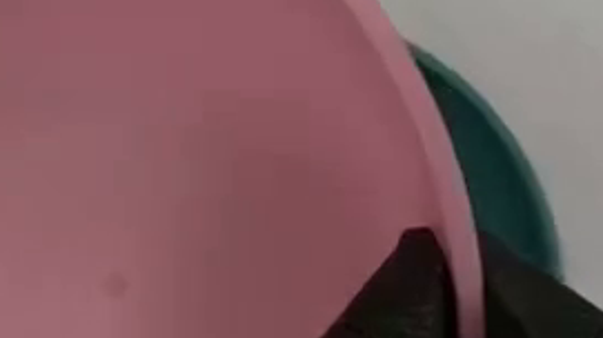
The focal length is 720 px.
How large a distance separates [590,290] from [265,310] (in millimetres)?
168

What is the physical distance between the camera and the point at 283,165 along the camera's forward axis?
0.123 m

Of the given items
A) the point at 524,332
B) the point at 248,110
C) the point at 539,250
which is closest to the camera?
the point at 524,332

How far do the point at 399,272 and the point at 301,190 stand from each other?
38 mm

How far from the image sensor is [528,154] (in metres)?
0.265

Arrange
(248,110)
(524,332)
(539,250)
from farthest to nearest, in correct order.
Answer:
(539,250)
(248,110)
(524,332)

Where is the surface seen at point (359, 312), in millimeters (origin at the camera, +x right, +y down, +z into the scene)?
(6, 15, 78)

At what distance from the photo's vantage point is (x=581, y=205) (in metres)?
0.259

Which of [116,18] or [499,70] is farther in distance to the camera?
[499,70]

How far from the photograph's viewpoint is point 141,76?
129 mm

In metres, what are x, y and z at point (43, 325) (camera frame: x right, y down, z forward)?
(-0.047, 0.029, 0.141)

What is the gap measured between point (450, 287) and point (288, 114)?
0.046 m

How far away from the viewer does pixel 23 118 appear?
136 mm

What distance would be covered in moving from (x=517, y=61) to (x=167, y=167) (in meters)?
0.180

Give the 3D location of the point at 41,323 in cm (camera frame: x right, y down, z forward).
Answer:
(-4.8, 2.8, 14.1)

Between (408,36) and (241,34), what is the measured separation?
0.590 ft

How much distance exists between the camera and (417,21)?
0.286 m

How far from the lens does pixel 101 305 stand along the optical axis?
0.139 m

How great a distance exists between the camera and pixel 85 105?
134 millimetres

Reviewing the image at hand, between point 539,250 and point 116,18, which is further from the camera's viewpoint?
point 539,250

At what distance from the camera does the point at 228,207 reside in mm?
131

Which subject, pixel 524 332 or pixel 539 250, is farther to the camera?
pixel 539 250
